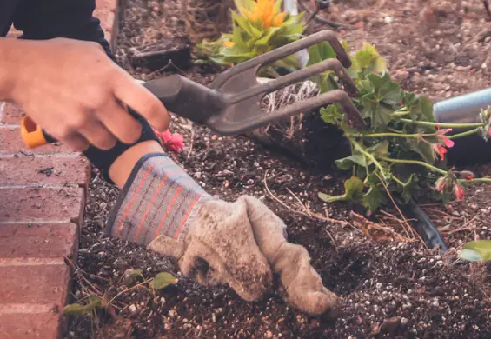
Give your best guess for how wide the metal tine near (288, 52) is. Reply in plain English. -> Approximately 0.4 in.
Give your best guess for how wide the fork handle near (169, 96) is. Reply in plain English. -> Approximately 1.1 in.
Give your best guess for how wide the striped glove cuff near (155, 202) is. Reply in plain English. -> Approximately 3.3 in.
What would a ruler say the fork handle near (169, 96) is, lengthwise? Reply in plain English. -> Somewhere around 6.2 in.
Please estimate the real-world length of the garden fork near (242, 95), taking its longest visible dimension. Reply in plain English. -> Best guess, 10.5 in.
If you measured straight from the fork handle near (169, 96) to the orange handle grip near (34, 134) with a ruler, what would you get? Reply in plain English. -> I get 4.6 in.
